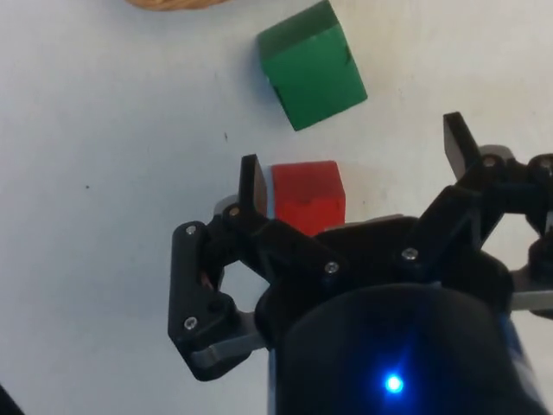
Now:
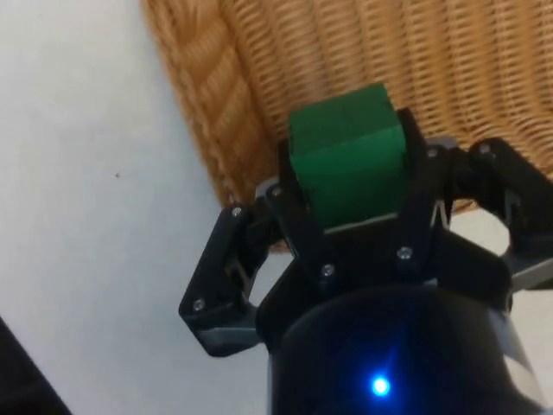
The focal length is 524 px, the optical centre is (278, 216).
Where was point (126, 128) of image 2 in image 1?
out of view
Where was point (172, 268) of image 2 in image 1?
[23, 67]
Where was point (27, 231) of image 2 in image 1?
out of view
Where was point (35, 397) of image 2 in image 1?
out of view
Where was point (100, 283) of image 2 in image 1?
out of view
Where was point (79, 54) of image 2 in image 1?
out of view
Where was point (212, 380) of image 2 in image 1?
[82, 227]
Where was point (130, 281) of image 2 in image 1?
out of view
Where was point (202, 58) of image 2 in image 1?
out of view
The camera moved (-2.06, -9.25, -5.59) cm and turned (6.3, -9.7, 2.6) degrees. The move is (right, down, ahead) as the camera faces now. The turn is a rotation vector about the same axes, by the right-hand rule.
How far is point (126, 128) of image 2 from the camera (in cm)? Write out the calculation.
Same point in image 1: out of view, so can't triangulate
Depth ≈ 36.6 cm
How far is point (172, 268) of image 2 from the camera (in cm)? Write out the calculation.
Same point in image 1: (23, 67)
Lens distortion: small
Without the rotation = (23, 67) rotated by (-6.3, 9.7, -2.6) degrees = (125, 144)
Parallax in y = 144 - 268 = -124 px
Pixels from centre = 144 - 216 = -72 px
Depth = (focal length · move down - pixels from centre · move ahead) / parallax = (524 · (-9.25) - (-72) · (-5.59)) / (-124) = (-4847 - 402.48) / (-124) = -5249.48 / (-124) = 42.3 cm
